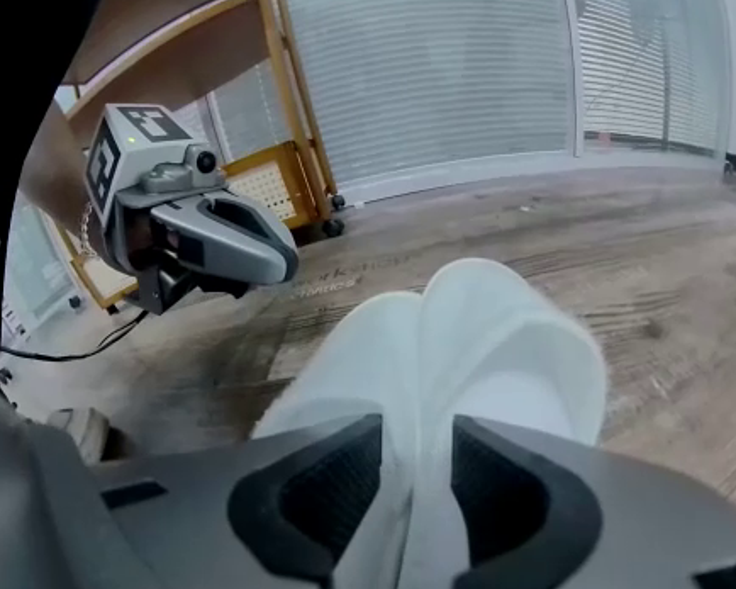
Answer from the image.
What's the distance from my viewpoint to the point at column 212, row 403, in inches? 8.3
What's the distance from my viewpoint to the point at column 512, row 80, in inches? 20.7
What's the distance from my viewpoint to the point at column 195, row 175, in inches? 7.2
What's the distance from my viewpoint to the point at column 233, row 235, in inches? 6.3
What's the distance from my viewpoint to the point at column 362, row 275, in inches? 13.0
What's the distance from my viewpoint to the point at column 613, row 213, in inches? 11.5
